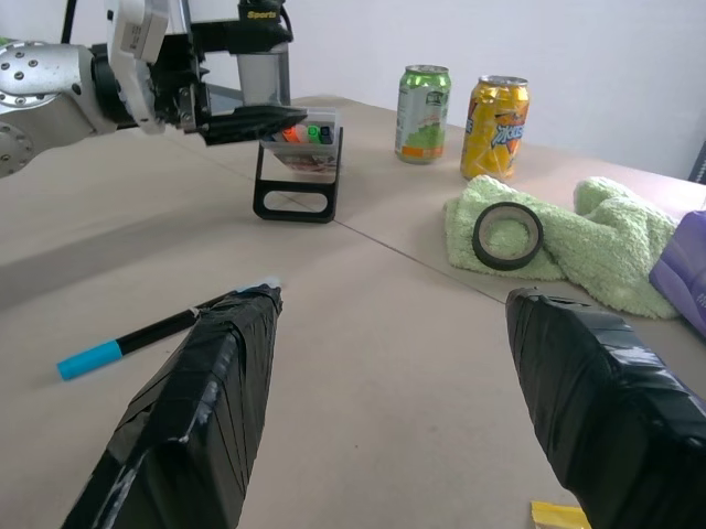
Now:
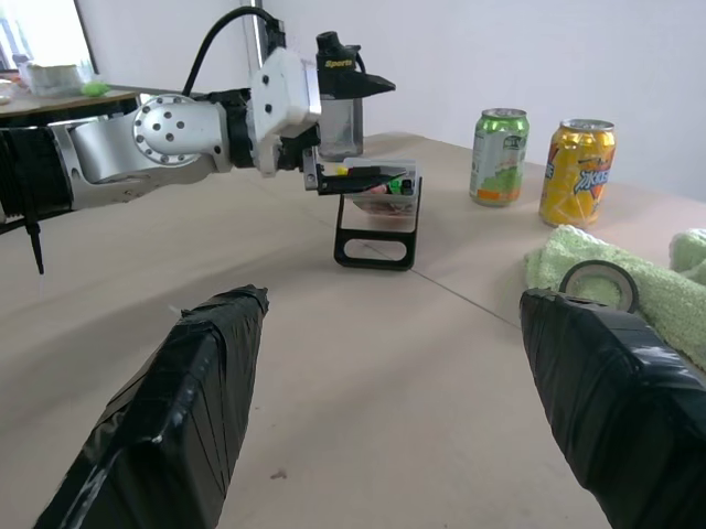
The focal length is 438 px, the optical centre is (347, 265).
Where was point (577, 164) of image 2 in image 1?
[494, 118]
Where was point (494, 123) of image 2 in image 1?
[417, 78]
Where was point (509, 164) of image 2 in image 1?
[431, 120]
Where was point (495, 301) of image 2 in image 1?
[416, 247]
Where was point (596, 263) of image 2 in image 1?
[506, 205]
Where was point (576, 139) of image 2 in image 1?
[493, 93]
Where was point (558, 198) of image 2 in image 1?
[477, 153]
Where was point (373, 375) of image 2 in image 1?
[292, 318]
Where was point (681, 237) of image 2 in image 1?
[583, 184]
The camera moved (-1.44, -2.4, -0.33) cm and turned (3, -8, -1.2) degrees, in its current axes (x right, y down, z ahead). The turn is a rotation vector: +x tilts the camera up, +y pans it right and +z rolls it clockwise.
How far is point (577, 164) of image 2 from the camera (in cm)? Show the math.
Match in image 1: (494, 118)
Lens distortion: small
Without the rotation = (494, 118) rotated by (-3, 8, 1.2) degrees = (566, 139)
Parallax in y = 139 − 164 = -25 px
Pixels from centre = 139 − 265 = -126 px
Depth = (focal length × move down − pixels from centre × move ahead) / parallax = (438 × (-2.4) − (-126) × (-0.33)) / (-25) = (-1051.2 − 41.58) / (-25) = -1092.78 / (-25) = 43.7 cm
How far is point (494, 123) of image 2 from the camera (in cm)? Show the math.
Match in image 1: (417, 78)
Lens distortion: small
Without the rotation = (417, 78) rotated by (-3, 8, 1.2) degrees = (483, 101)
Parallax in y = 101 − 123 = -22 px
Pixels from centre = 101 − 265 = -164 px
Depth = (focal length × move down − pixels from centre × move ahead) / parallax = (438 × (-2.4) − (-164) × (-0.33)) / (-22) = (-1051.2 − 54.12) / (-22) = -1105.32 / (-22) = 50.2 cm
